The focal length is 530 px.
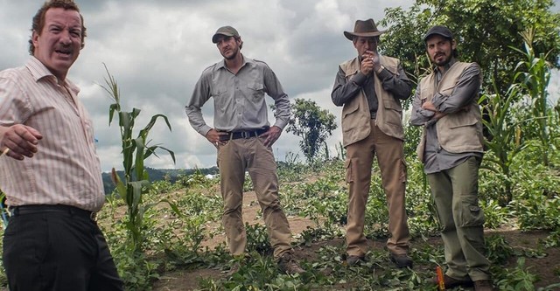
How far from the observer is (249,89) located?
4.70 metres

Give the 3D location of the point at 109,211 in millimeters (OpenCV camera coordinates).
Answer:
(-2852, 1114, 8891)

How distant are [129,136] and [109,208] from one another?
4881 mm

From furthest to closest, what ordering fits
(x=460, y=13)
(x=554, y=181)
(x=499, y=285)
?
(x=460, y=13) > (x=554, y=181) > (x=499, y=285)

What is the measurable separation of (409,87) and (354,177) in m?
0.88

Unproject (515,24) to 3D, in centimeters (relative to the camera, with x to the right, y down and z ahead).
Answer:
(807, -413, 1816)

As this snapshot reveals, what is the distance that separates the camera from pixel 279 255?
4.52m

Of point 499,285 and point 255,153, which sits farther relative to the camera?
point 255,153

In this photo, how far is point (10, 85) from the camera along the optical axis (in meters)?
2.09

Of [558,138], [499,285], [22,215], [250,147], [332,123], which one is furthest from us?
[332,123]

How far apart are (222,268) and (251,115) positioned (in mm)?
1385

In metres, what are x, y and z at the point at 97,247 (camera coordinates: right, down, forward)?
(-0.82, 0.46, 2.38)

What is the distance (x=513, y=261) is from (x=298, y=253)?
1873 millimetres

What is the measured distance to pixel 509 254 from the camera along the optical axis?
172 inches

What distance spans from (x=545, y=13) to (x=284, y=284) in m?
18.6

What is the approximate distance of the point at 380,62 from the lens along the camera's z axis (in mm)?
4441

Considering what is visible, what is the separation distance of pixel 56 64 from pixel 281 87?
280 centimetres

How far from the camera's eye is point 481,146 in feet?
12.2

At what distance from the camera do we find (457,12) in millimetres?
18328

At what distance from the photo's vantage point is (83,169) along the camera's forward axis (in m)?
2.26

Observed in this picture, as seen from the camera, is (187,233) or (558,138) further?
(558,138)

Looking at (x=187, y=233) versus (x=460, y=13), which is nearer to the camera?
(x=187, y=233)

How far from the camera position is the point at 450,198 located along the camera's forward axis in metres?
3.87
